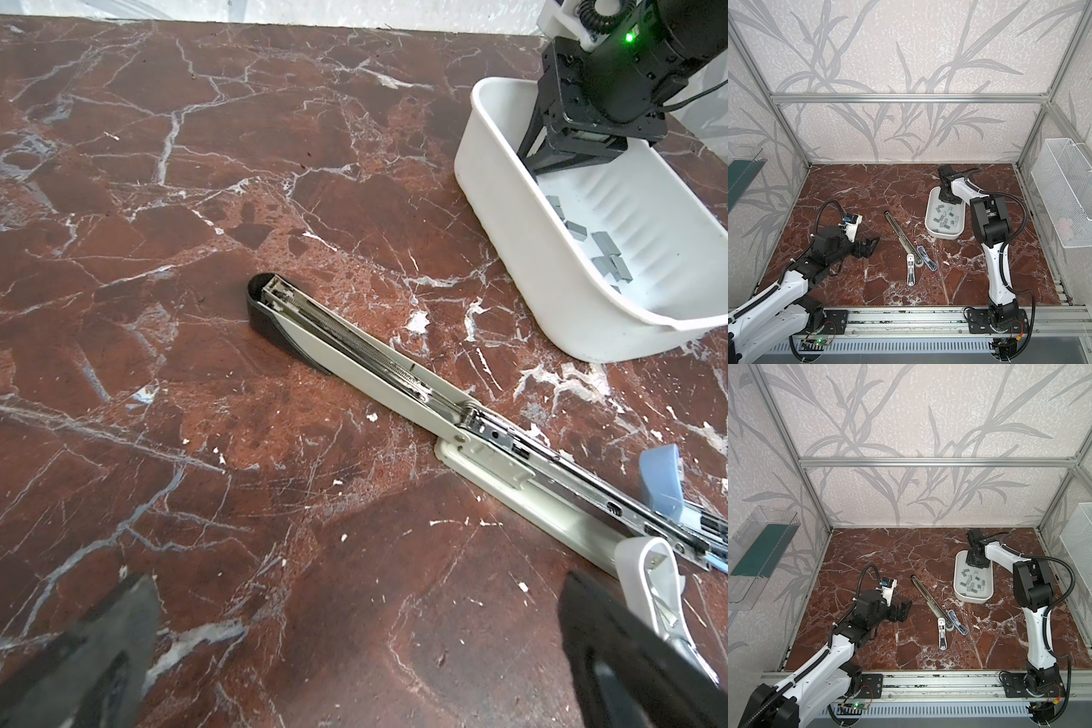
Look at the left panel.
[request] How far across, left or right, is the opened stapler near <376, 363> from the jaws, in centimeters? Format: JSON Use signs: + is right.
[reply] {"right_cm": 1.3}
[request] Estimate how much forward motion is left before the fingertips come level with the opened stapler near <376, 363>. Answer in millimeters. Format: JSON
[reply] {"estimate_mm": 143}
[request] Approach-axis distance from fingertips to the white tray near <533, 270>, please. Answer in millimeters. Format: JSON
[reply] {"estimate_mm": 228}
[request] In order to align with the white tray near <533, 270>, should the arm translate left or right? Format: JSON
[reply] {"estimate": "right"}
